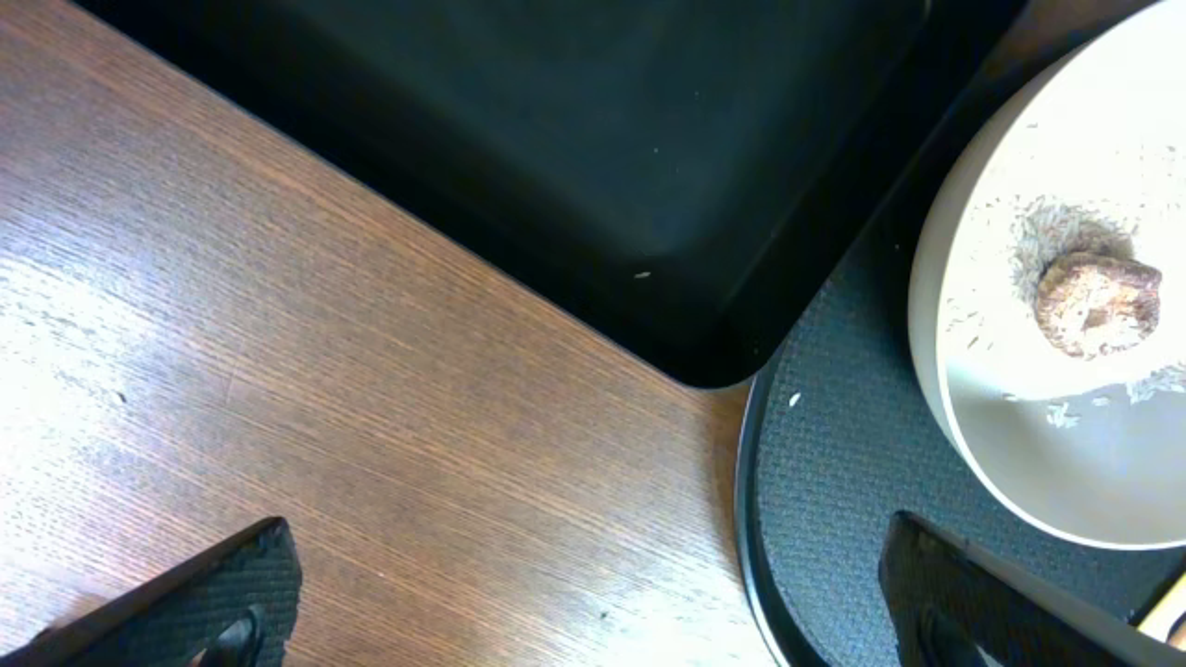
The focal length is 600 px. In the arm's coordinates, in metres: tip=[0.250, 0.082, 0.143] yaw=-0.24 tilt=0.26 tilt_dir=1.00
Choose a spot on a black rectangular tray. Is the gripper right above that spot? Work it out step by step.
Black rectangular tray: at (653, 147)
Where the gripper would land: (561, 340)
Offset right in the picture ≈ 0.035 m
Offset up in the picture ≈ 0.075 m
Picture right, in the arm's axes = (cos(yaw), sin(yaw)) = (cos(-0.24), sin(-0.24)) = (0.971, -0.238)
Picture up, in the arm's axes = (-sin(yaw), cos(yaw)) = (0.238, 0.971)
Move = offset right * picture right + offset up * picture up = 0.035 * (0.971, -0.238) + 0.075 * (0.238, 0.971) = (0.052, 0.064) m
Target = tip + move = (0.250, 0.082) + (0.052, 0.064) = (0.302, 0.146) m
Distance to move = sqrt(0.052^2 + 0.064^2) = 0.082 m
Lined up (within 0.02 m)? 0.082 >= 0.02, so no
